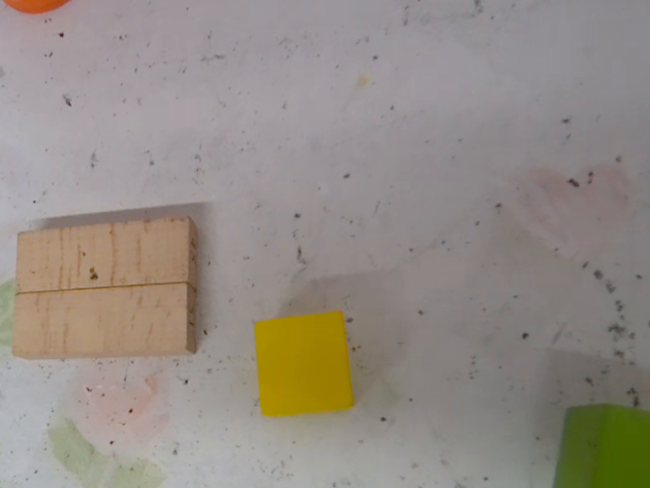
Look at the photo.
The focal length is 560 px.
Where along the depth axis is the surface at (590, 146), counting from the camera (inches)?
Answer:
9.3
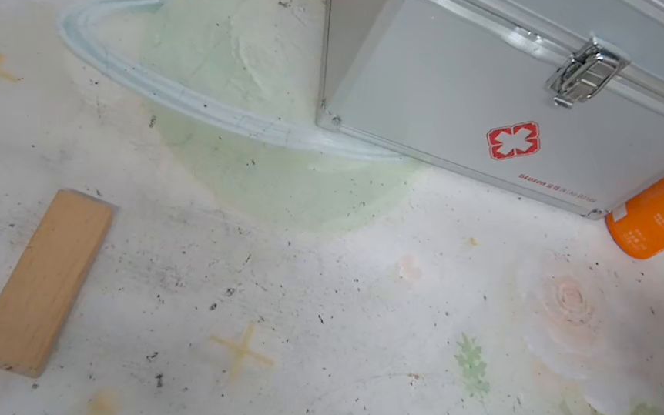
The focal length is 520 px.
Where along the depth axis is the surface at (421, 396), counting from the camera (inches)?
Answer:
11.2
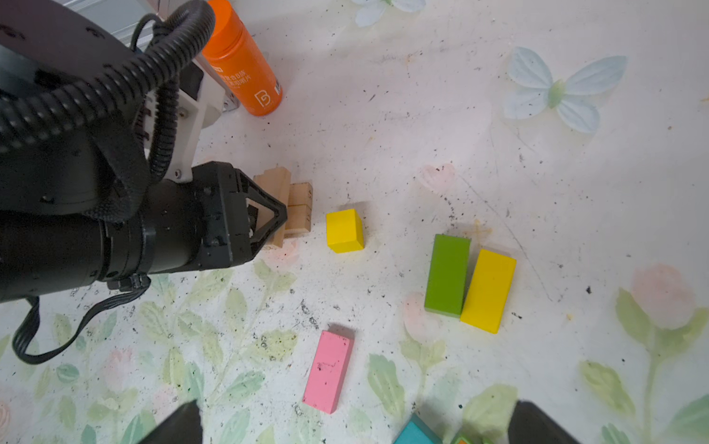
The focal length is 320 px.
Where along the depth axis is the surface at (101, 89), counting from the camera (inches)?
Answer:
4.2
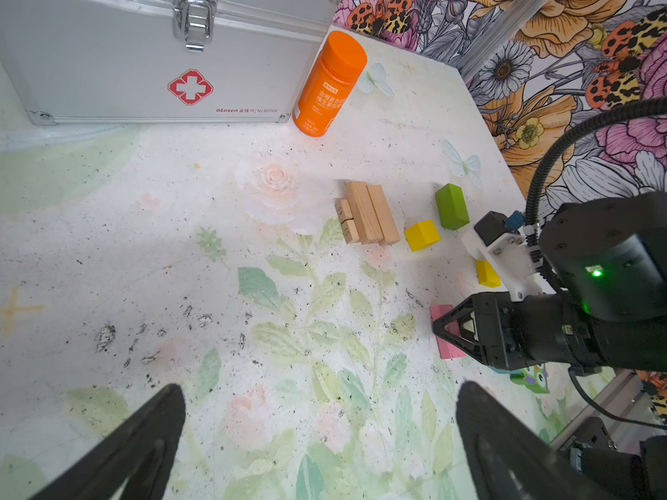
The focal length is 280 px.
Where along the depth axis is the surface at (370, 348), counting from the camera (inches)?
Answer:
12.3
